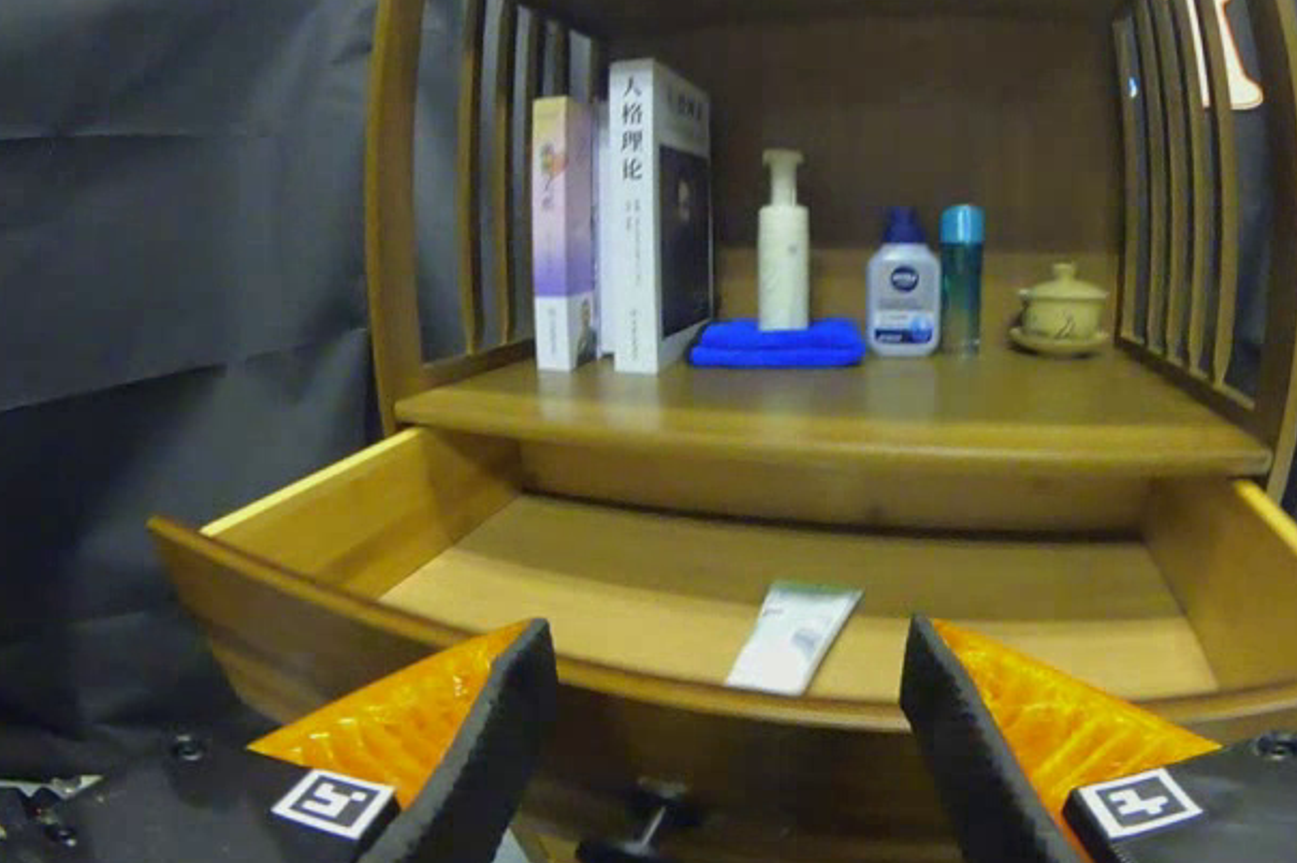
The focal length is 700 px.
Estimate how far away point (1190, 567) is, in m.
0.33
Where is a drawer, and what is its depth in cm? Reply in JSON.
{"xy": [398, 554], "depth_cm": 37.5}
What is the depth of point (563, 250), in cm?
50.3
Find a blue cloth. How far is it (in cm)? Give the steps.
Pixel: (733, 344)
Endpoints: (694, 342), (862, 342)
Size in pixels = 862 - 694 = 168 px
True size ~ 12.6 cm
Depth = focal length * true size / size in pixels = 700 * 12.6 / 168 = 52.5 cm
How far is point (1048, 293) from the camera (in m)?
0.51
